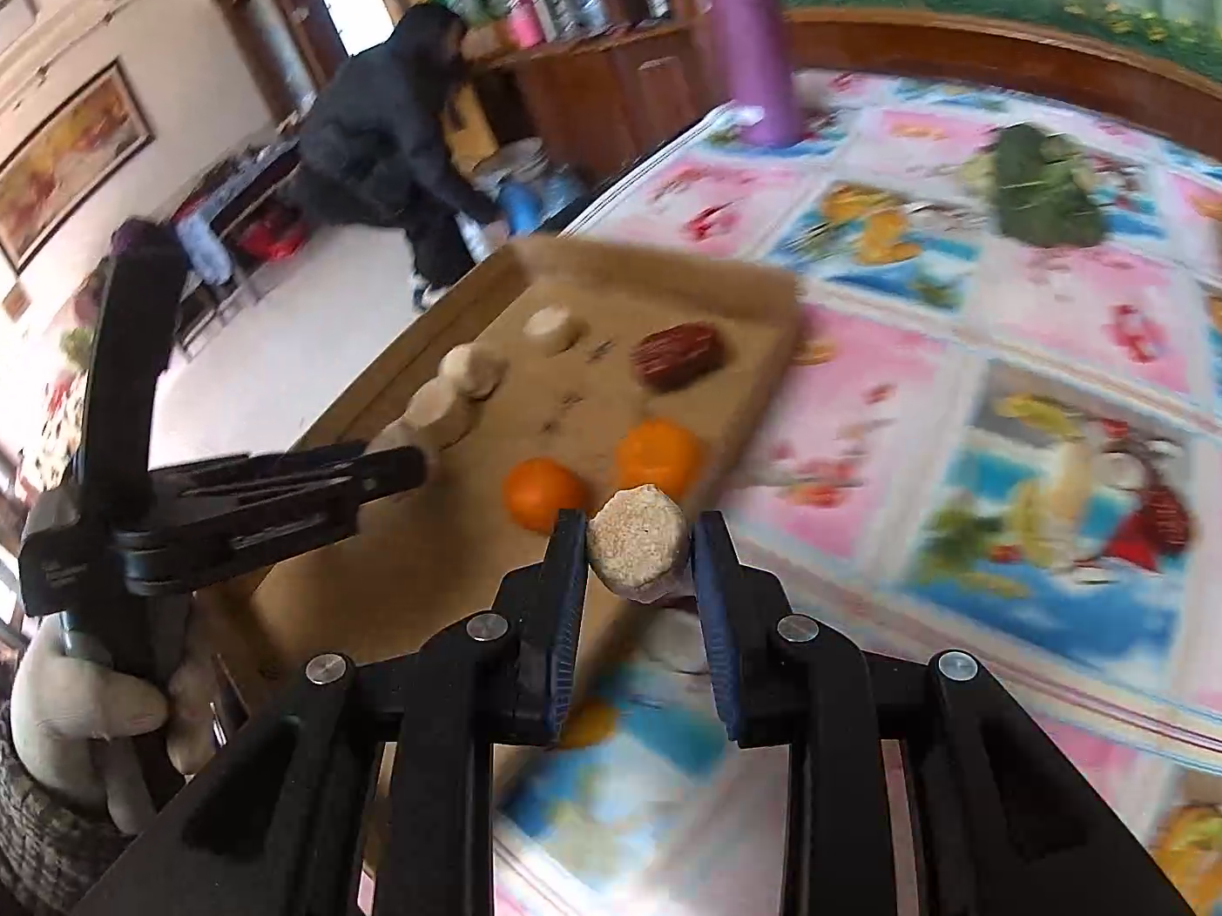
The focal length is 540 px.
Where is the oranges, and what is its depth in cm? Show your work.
Position in the image: (544, 492)
Opposite edges: (508, 513), (575, 473)
Span in the image = sqrt((575 - 508)^2 + (513 - 473)^2) = 78 px
Actual span: about 3.2 cm
Depth = focal length * actual span / span in the image = 540 * 3.2 / 78 = 22.2 cm
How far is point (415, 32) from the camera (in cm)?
116.4
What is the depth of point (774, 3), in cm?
33.9
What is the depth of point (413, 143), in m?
1.262
